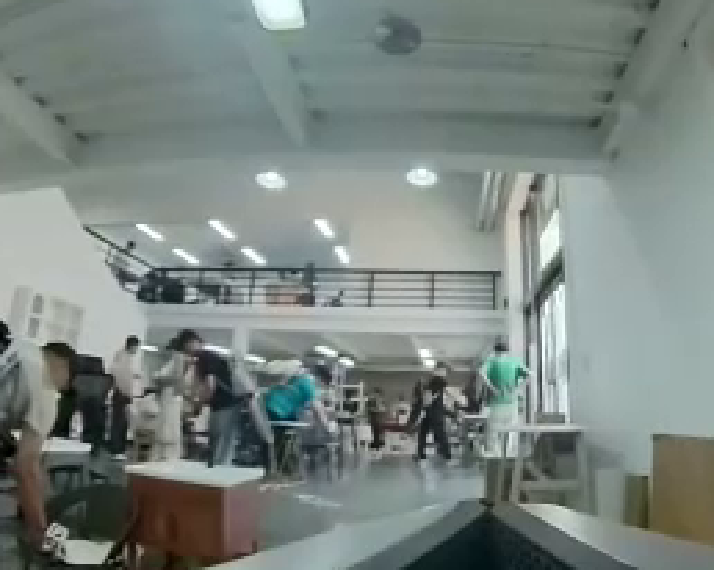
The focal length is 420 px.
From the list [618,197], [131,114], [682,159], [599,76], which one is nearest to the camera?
[682,159]

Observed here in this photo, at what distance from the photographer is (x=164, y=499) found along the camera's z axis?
76.16 inches

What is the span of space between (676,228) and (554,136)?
107.1 cm

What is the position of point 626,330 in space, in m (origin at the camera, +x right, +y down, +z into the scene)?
(1.503, 0.264, 2.025)

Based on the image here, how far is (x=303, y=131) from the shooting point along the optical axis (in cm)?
246.3

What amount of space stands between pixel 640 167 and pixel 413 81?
52.36 inches

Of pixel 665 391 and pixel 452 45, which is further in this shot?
pixel 452 45

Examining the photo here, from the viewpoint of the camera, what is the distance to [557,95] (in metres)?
2.071

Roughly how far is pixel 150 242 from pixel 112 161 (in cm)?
267.3

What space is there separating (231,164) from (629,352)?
2678 mm

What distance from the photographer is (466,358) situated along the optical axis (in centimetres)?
499.2

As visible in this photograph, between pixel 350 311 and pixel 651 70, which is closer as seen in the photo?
pixel 651 70

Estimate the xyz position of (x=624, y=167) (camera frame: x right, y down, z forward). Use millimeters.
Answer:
(1513, -716, 2055)

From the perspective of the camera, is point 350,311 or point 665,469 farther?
point 350,311

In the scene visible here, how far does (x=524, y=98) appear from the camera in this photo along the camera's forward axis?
2.147 m

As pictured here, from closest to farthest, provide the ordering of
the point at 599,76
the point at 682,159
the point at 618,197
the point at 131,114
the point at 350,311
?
the point at 682,159, the point at 599,76, the point at 618,197, the point at 131,114, the point at 350,311

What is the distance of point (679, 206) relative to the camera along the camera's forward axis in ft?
4.751

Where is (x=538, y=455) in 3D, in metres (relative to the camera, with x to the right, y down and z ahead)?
(1.271, 1.273, 2.733)

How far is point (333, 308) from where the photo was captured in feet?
16.959

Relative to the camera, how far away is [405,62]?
2.055m

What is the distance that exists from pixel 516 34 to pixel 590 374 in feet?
7.461

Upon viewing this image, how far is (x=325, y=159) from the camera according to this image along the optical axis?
2.556 m

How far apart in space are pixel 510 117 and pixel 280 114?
134.0 centimetres
